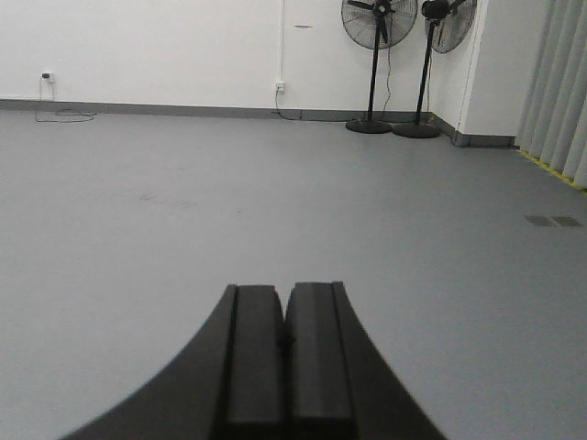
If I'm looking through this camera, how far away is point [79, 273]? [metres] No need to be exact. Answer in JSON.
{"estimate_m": 1.7}
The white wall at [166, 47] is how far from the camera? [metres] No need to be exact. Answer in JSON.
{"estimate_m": 3.8}
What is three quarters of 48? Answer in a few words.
It is 36
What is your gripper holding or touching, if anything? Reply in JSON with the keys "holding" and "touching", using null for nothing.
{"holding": null, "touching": null}
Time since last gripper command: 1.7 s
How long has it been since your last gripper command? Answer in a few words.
1.7 seconds
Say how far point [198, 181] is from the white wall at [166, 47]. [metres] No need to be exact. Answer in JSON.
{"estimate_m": 1.8}
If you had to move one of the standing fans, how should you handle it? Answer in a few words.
Unplug it, then grip the pole
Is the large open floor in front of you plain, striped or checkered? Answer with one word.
Plain
